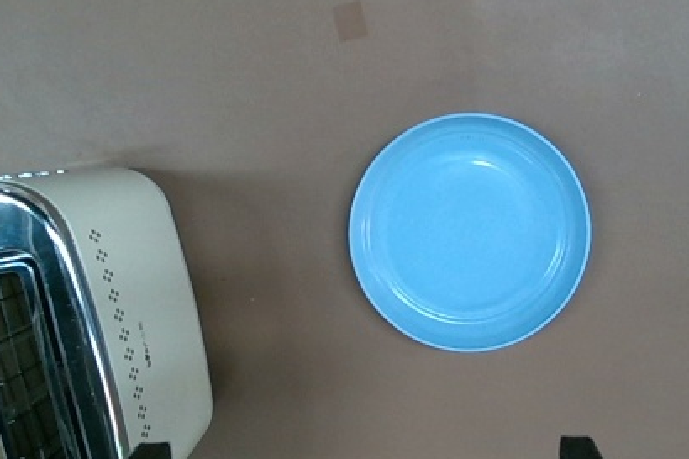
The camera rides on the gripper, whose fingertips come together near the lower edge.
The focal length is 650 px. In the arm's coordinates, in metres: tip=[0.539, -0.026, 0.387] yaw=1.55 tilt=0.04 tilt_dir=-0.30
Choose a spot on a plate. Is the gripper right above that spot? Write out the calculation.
Plate: at (468, 234)
Going straight down, the gripper lands at: (404, 224)
Gap right in the image: about 0.053 m
Gap up in the image: about -0.010 m
Image right, in the arm's axes = (cos(yaw), sin(yaw)) = (cos(1.55), sin(1.55)) = (0.021, 1.000)
Image up, in the arm's axes = (-sin(yaw), cos(yaw)) = (-1.000, 0.021)
Move = gap right * image right + gap up * image up = 0.053 * (0.021, 1.000) + (-0.010) * (-1.000, 0.021) = (0.011, 0.053) m
New position = tip + move = (0.539, -0.026) + (0.011, 0.053) = (0.550, 0.027) m
Length of the move = sqrt(0.011^2 + 0.053^2) = 0.054 m
Lined up (within 0.02 m)? 0.054 >= 0.02, so no
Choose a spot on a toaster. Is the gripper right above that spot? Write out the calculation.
Toaster: at (54, 271)
Going straight down, the gripper lands at: (404, 224)
Gap right in the image: about -0.199 m
Gap up in the image: about 0.003 m
Image right, in the arm's axes = (cos(yaw), sin(yaw)) = (cos(1.55), sin(1.55)) = (0.021, 1.000)
Image up, in the arm's axes = (-sin(yaw), cos(yaw)) = (-1.000, 0.021)
Move = gap right * image right + gap up * image up = -0.199 * (0.021, 1.000) + 0.003 * (-1.000, 0.021) = (-0.007, -0.199) m
New position = tip + move = (0.539, -0.026) + (-0.007, -0.199) = (0.532, -0.225) m
Length of the move = sqrt((-0.007)^2 + (-0.199)^2) = 0.199 m
Lined up (within 0.02 m)? 0.199 >= 0.02, so no
